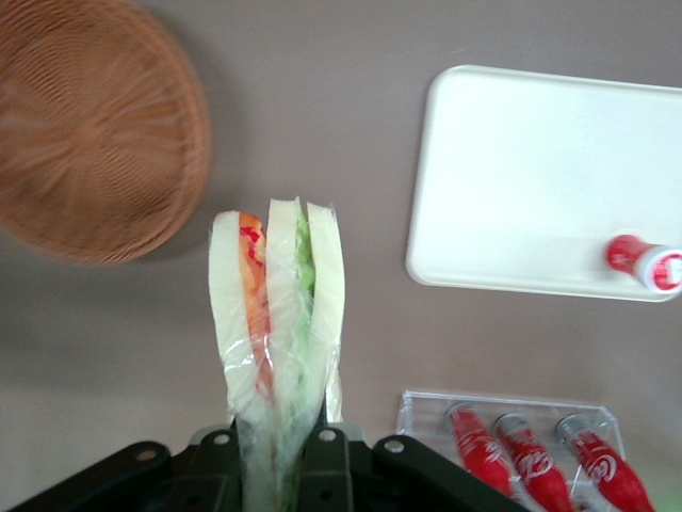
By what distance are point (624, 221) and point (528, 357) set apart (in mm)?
223

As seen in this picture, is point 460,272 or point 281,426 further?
point 460,272

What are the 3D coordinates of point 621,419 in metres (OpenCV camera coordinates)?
(0.424, 0.241, 0.626)

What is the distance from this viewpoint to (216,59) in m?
0.471

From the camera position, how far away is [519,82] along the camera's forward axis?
48.1 centimetres

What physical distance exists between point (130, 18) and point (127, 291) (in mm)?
327

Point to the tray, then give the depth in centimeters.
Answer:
(533, 160), 50.7 centimeters

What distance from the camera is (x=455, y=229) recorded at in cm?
53.1

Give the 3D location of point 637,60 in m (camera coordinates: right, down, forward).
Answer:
(0.340, -0.233, 0.477)

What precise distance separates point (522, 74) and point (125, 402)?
69.3cm

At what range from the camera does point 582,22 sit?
465mm

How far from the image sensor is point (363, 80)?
0.481m

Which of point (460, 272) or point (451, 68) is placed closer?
point (451, 68)

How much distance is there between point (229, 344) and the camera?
13.1 cm

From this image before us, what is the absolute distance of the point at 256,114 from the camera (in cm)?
49.0

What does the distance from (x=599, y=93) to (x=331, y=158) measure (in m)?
0.325

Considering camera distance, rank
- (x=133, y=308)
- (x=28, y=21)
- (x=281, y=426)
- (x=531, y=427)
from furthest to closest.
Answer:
(x=531, y=427), (x=133, y=308), (x=28, y=21), (x=281, y=426)

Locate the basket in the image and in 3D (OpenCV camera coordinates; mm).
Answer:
(91,128), at (-296, -155, 480)

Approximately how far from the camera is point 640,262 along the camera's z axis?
0.479 m
